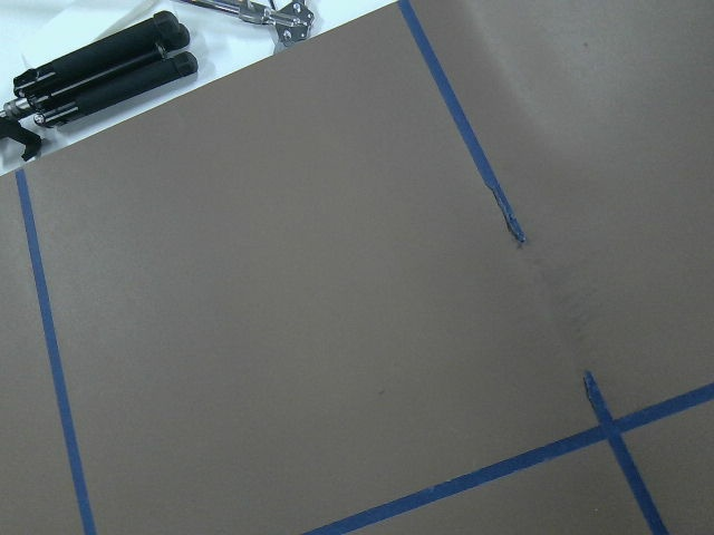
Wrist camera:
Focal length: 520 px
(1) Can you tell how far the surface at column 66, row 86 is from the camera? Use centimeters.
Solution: 60.6
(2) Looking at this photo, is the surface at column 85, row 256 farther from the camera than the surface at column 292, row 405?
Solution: Yes
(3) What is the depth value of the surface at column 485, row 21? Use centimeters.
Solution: 45.8
